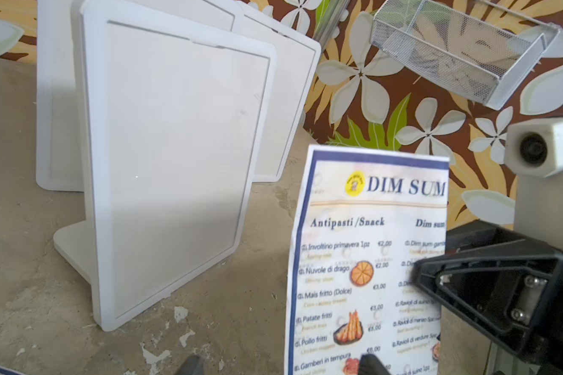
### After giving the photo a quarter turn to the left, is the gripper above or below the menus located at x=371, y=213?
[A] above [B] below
B

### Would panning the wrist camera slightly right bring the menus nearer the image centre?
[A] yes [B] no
A

